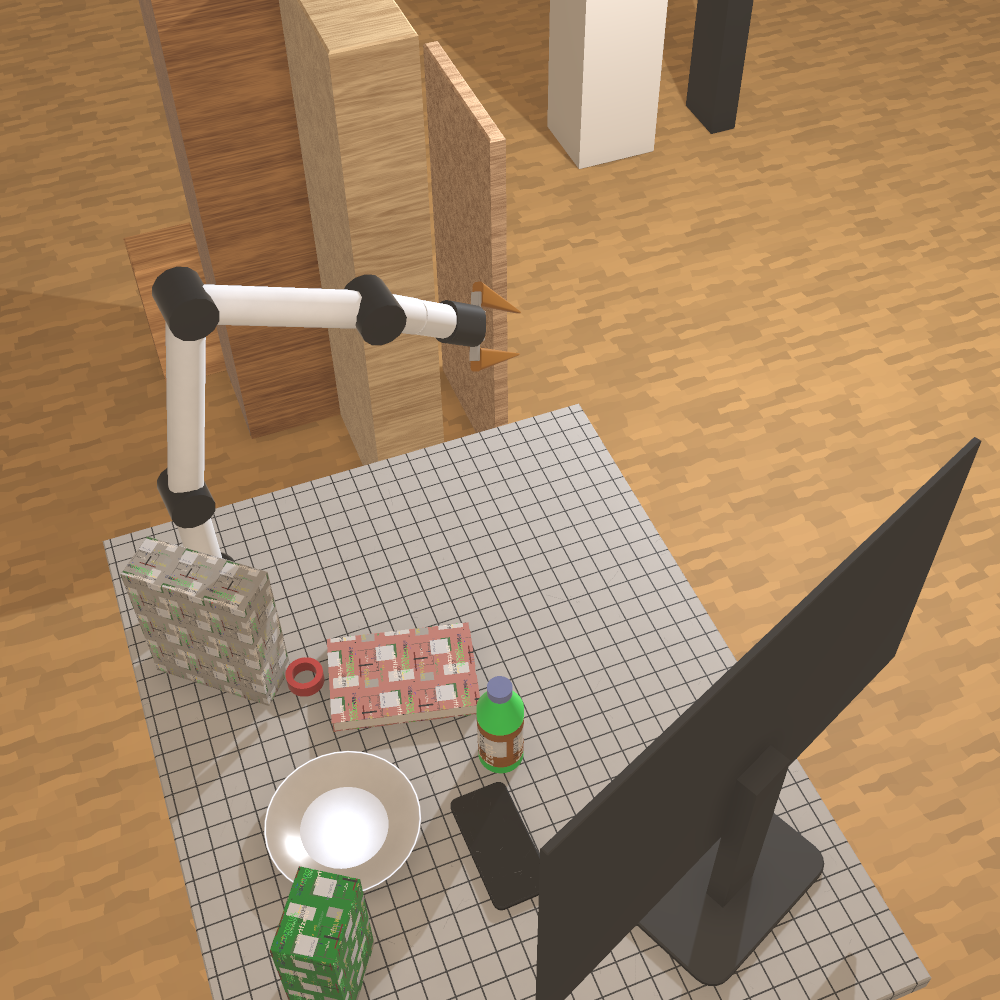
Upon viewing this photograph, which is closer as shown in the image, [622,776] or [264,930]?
[622,776]

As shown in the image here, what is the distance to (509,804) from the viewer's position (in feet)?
5.061

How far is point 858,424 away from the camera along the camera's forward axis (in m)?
3.170

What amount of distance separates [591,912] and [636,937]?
0.335 m

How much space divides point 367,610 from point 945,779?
4.547ft

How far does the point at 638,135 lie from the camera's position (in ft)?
12.721

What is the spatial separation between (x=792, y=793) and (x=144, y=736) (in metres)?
1.521

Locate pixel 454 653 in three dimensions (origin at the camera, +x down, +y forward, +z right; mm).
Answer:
(202, 1671, -60)

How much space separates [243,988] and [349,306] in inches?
30.52

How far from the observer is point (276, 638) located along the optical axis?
1609 mm

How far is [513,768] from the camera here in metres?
1.579

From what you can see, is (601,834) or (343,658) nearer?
(601,834)

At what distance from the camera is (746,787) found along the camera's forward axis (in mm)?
1255

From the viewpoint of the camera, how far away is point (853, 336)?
133.17 inches

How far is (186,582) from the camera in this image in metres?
1.516

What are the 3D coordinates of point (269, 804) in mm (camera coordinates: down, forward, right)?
(368, 1531, -279)

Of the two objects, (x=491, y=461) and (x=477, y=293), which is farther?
(x=491, y=461)
